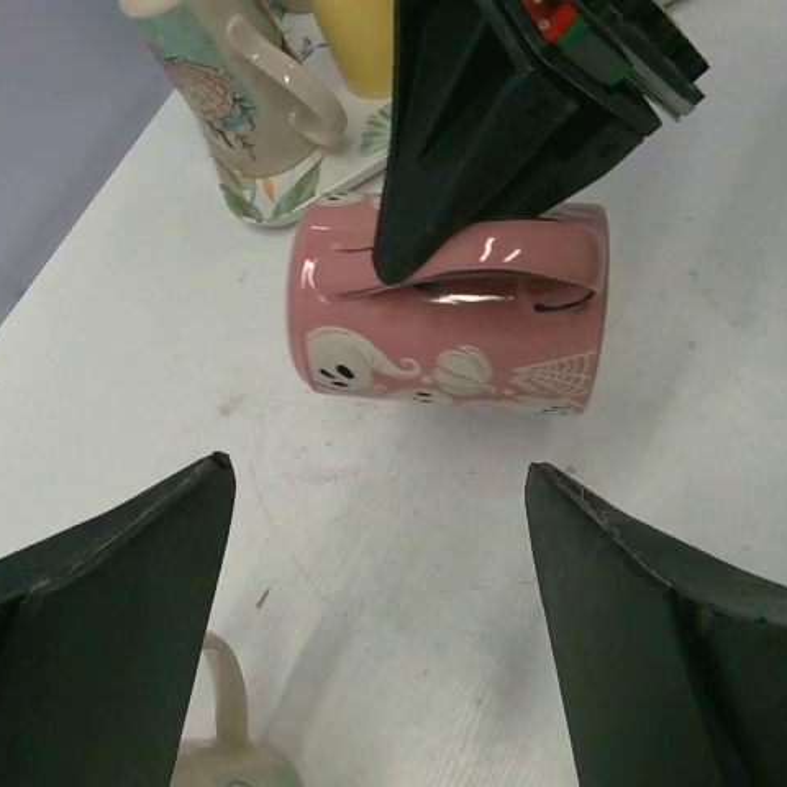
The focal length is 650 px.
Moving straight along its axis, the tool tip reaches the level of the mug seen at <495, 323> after 8.0 centimeters.
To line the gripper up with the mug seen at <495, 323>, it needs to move 3.8 centimeters right.
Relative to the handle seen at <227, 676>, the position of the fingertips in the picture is higher.
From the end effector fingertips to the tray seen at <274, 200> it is 38.4 centimeters.
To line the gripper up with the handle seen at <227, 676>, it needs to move 6.8 centimeters left.
